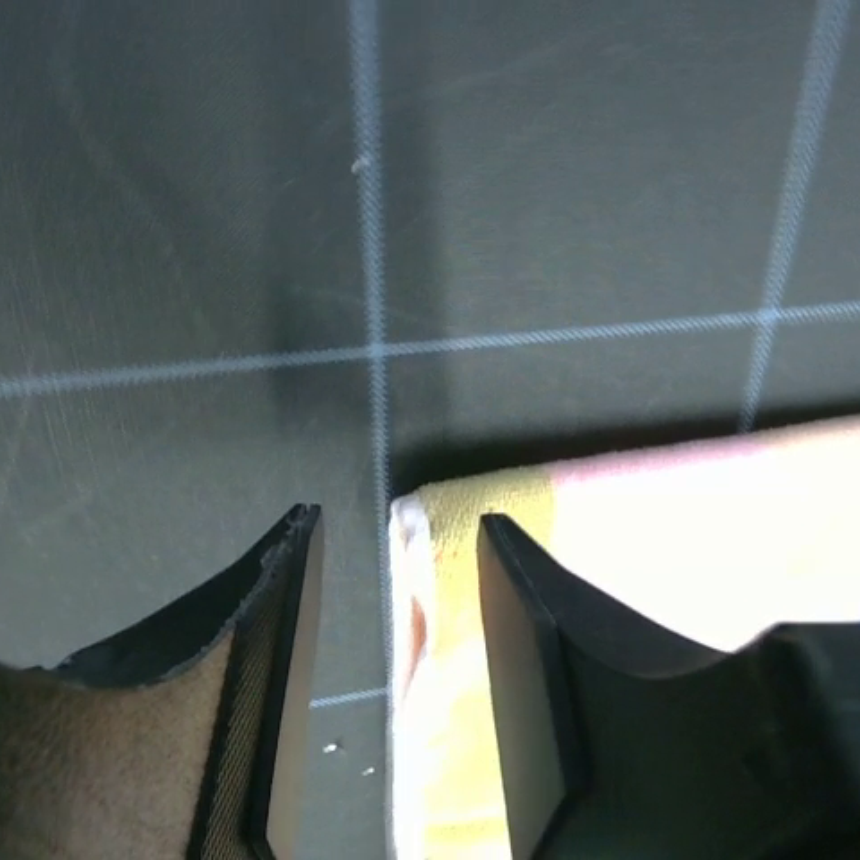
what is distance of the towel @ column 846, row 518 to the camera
~8.3 inches

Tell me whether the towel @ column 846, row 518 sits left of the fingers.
no

